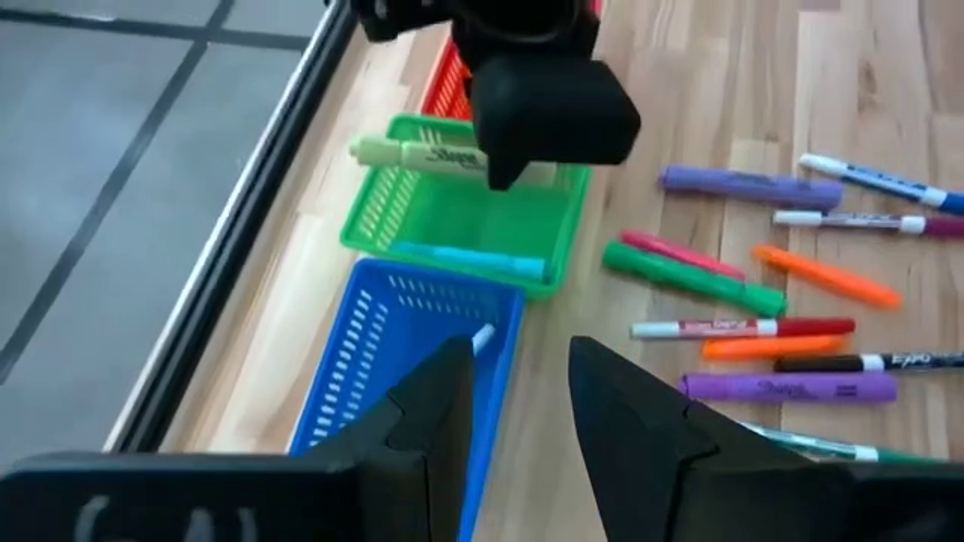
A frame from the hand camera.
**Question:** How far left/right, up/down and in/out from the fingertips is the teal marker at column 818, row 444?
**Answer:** 7.3 inches to the right, 5.3 inches down and 5.4 inches forward to get there.

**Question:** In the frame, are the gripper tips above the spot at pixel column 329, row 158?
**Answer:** No.

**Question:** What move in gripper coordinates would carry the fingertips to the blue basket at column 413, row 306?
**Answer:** The fingertips will meet the blue basket at column 413, row 306 after a gripper-frame move of 2.5 inches to the left, 3.4 inches down and 9.1 inches forward.

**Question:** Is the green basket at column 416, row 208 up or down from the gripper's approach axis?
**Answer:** To aim directly at the green basket at column 416, row 208, the end effector must shift, in its own frame, down.

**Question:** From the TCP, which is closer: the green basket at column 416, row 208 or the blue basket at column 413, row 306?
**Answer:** My pick is the blue basket.

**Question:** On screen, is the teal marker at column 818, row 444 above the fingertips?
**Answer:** No.

